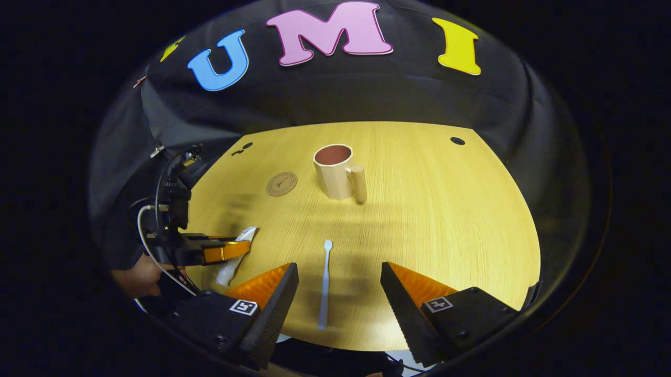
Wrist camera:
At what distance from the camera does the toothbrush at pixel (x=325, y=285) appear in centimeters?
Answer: 22.1 cm
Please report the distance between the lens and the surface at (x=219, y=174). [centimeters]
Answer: 54.4 cm
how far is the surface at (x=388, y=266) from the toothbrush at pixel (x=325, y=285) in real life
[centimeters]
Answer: 13.8 cm
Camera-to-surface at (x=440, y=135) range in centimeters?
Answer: 45.8 cm
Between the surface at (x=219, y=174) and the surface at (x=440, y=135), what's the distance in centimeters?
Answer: 82.7 cm
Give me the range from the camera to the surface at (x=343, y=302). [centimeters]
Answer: 20.0 cm
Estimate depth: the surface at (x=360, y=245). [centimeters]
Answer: 26.5 cm
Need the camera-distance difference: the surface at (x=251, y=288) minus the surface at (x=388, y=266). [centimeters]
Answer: -4.1 cm
